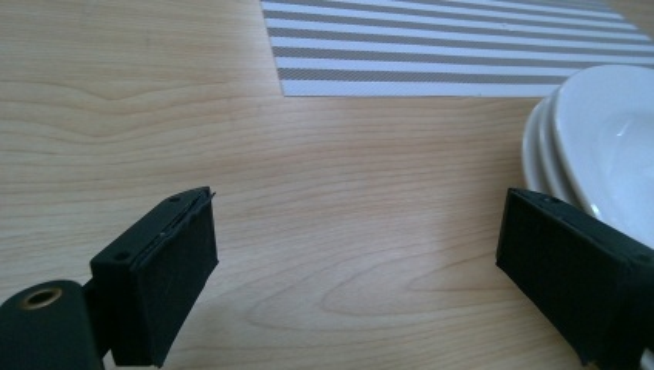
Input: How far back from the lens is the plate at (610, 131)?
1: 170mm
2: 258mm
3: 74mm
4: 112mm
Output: 1
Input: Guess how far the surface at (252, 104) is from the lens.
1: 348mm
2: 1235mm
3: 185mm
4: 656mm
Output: 3
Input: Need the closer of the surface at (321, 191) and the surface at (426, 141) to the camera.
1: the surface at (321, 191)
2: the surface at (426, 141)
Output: 1
